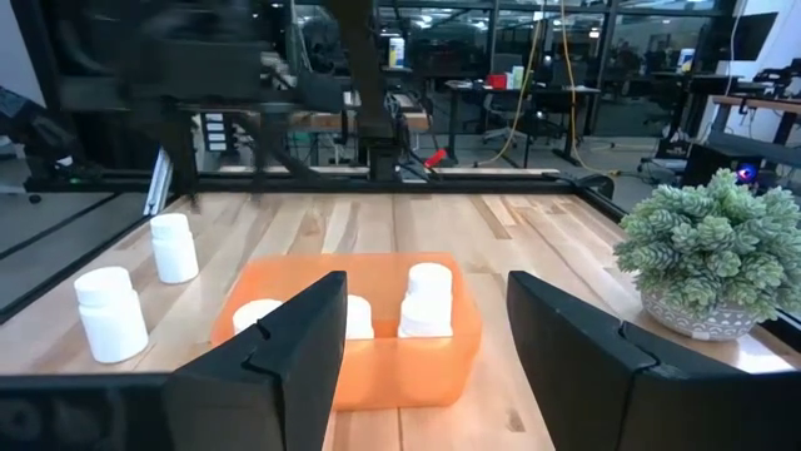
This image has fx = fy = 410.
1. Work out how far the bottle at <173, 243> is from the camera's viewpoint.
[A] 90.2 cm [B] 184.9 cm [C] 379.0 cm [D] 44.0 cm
D
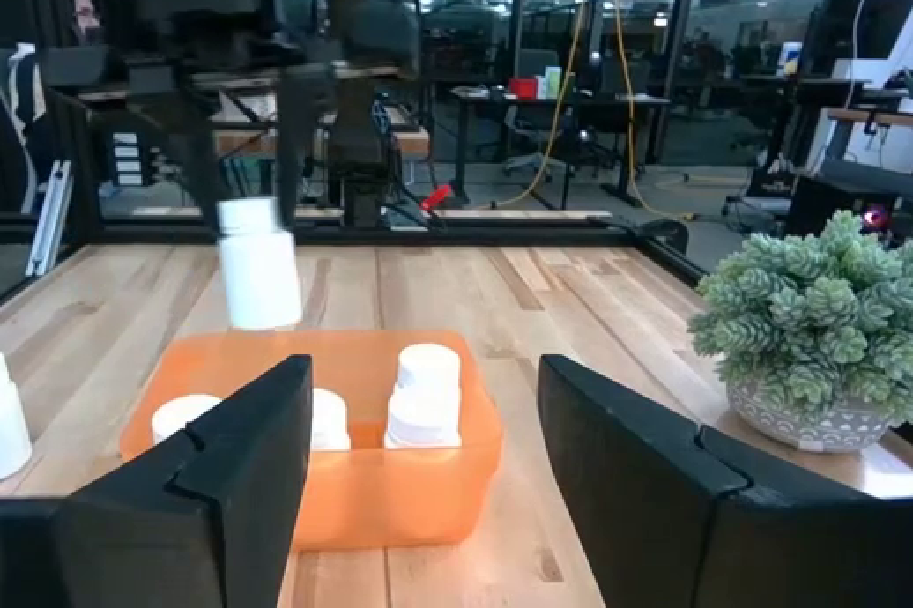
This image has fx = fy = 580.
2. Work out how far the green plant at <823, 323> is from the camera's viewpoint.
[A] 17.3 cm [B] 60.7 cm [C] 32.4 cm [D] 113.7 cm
C
